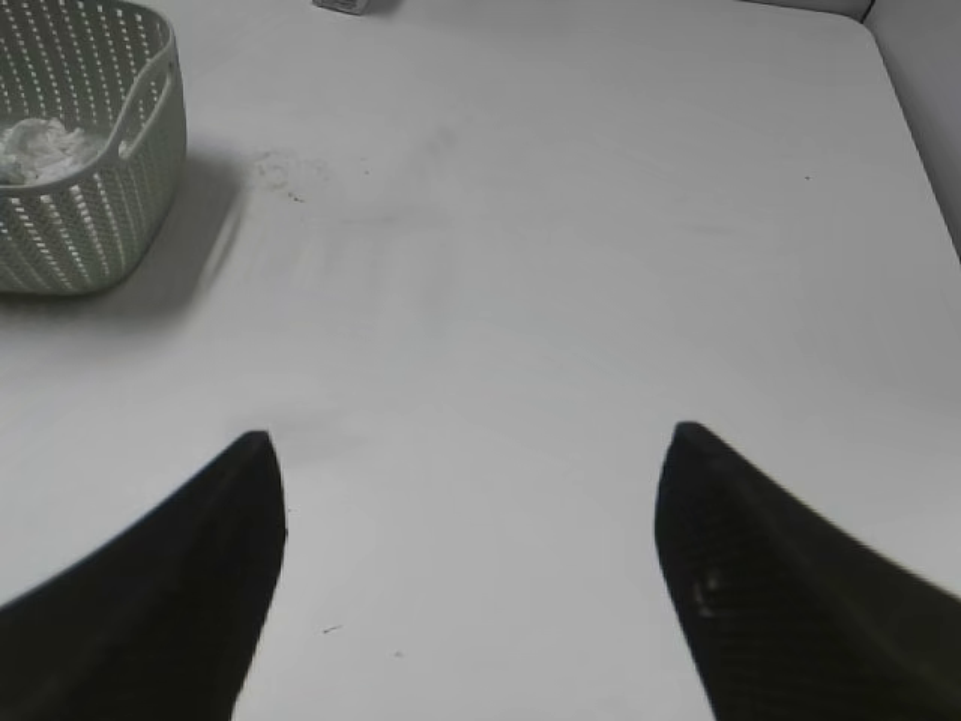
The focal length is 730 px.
the basket located at (x=84, y=63) ahead of fingertips along the gripper's axis: 351 mm
jaw alignment to the basket located at (x=84, y=63): left 214 mm, up 38 mm
